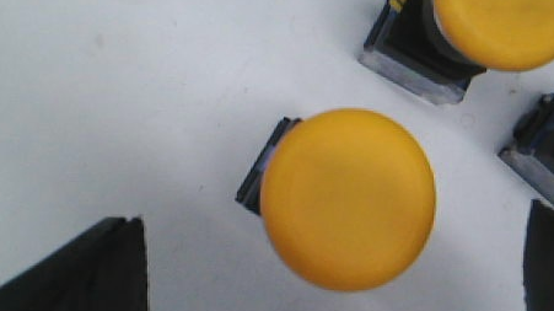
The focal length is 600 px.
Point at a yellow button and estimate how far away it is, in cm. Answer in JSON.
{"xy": [349, 185], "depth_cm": 12.8}
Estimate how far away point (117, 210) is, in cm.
19.0
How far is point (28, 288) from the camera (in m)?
0.083
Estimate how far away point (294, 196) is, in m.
0.126
